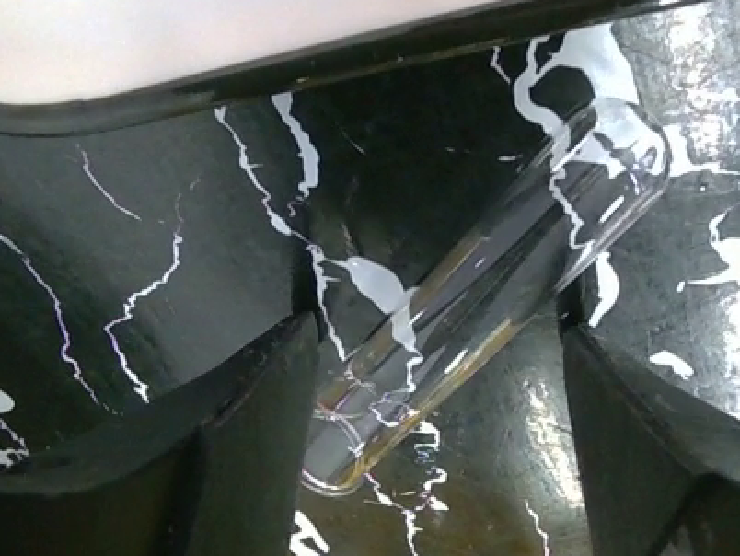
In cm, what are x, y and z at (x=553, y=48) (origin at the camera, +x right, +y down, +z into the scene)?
(2.9, -3.7, 11.0)

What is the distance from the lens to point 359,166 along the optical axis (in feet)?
0.419

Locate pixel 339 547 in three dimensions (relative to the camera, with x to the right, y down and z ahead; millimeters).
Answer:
(-8, 75, 205)

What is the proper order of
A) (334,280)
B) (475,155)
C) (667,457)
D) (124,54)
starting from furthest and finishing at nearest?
(334,280)
(475,155)
(124,54)
(667,457)

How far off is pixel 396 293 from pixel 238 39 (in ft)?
0.204

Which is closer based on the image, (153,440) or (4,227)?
(153,440)

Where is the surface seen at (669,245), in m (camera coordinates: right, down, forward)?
(0.057, -0.006, 0.131)

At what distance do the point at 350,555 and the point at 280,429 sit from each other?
0.104 metres

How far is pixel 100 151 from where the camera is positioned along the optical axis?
0.433 feet

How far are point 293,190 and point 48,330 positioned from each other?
6.7cm

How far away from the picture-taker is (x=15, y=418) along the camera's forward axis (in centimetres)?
18.1

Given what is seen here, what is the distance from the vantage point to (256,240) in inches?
5.54

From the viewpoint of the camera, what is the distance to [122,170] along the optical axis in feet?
0.439

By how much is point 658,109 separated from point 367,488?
119 mm

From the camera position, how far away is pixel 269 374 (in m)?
0.112

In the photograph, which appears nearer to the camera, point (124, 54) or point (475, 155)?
point (124, 54)

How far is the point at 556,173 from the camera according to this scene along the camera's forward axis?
0.405ft

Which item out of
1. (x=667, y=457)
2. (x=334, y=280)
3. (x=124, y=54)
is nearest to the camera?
(x=667, y=457)

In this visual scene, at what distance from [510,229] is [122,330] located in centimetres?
8.5

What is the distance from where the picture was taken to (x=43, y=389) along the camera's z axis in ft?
0.570

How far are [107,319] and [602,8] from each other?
0.385 feet

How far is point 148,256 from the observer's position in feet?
0.478

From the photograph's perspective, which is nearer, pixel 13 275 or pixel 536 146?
pixel 536 146
